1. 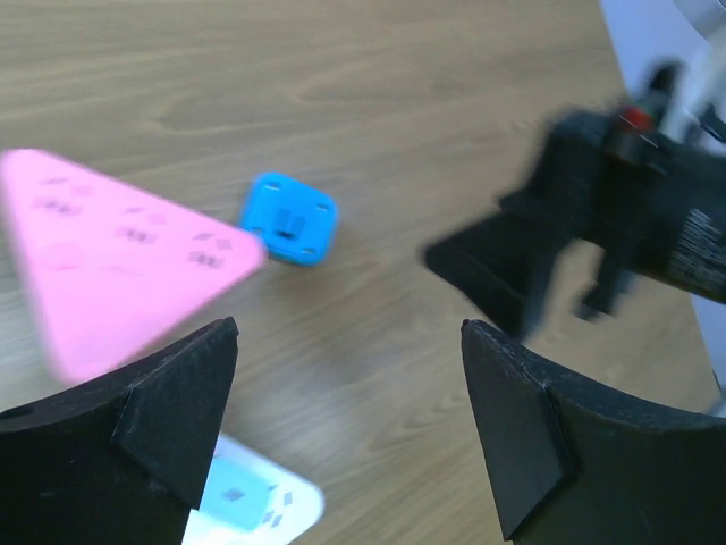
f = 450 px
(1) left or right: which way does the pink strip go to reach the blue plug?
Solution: right
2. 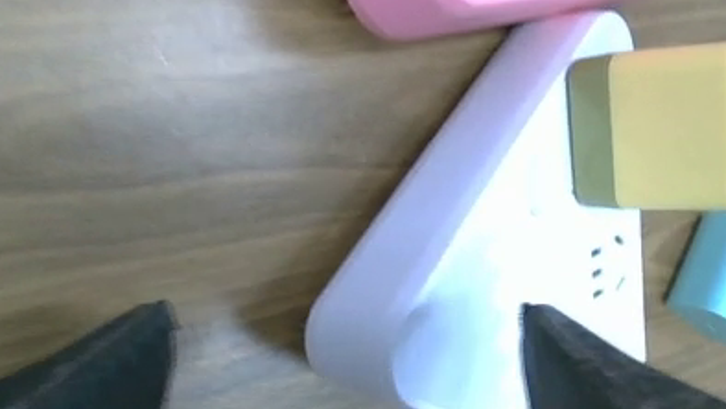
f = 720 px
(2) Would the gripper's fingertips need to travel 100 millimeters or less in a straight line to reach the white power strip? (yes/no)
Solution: yes
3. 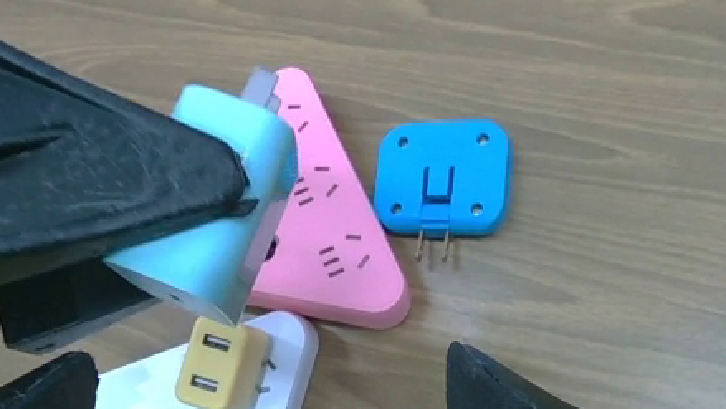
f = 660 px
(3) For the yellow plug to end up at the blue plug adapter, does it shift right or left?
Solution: right
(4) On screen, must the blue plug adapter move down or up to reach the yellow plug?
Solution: down
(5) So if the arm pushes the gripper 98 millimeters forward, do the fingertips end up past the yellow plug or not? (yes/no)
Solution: yes
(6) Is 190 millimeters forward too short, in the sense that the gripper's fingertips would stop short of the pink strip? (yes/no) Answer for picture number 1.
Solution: no
